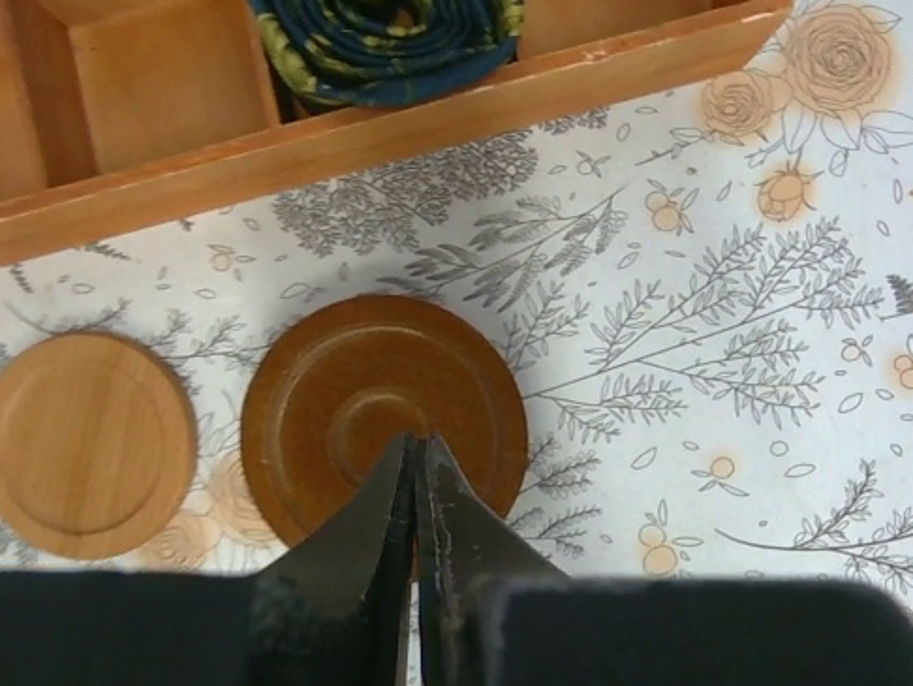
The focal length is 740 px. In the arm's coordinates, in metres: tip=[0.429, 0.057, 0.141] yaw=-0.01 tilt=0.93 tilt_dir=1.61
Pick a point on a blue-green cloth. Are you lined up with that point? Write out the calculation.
Blue-green cloth: pixel (386, 4)
Where the gripper would land if lowered vertically: (444, 430)
Offset right in the picture ≈ -0.017 m
Offset up in the picture ≈ 0.149 m
Picture right, in the arm's axes = (cos(yaw), sin(yaw)) = (cos(-0.01), sin(-0.01)) = (1.000, -0.010)
Picture up, in the arm's axes = (-sin(yaw), cos(yaw)) = (0.010, 1.000)
Move = offset right × picture right + offset up × picture up = -0.017 × (1.000, -0.010) + 0.149 × (0.010, 1.000) = (-0.016, 0.149) m
Goal = tip + move = (0.429, 0.057) + (-0.016, 0.149) = (0.413, 0.206) m
Length of the move = √((-0.016)² + 0.149²) = 0.150 m
Lined up (within 0.02 m)? 0.150 ≥ 0.02, so no
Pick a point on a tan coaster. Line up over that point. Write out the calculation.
Tan coaster: pixel (85, 423)
Where the gripper would land if lowered vertically: (444, 430)
Offset right in the picture ≈ -0.142 m
Offset up in the picture ≈ 0.004 m
Picture right, in the arm's axes = (cos(yaw), sin(yaw)) = (cos(-0.01), sin(-0.01)) = (1.000, -0.010)
Picture up, in the arm's axes = (-sin(yaw), cos(yaw)) = (0.010, 1.000)
Move = offset right × picture right + offset up × picture up = -0.142 × (1.000, -0.010) + 0.004 × (0.010, 1.000) = (-0.142, 0.005) m
Goal = tip + move = (0.429, 0.057) + (-0.142, 0.005) = (0.287, 0.062) m
Length of the move = √((-0.142)² + 0.005²) = 0.142 m
Lined up already (within 0.02 m)? 0.142 ≥ 0.02, so no
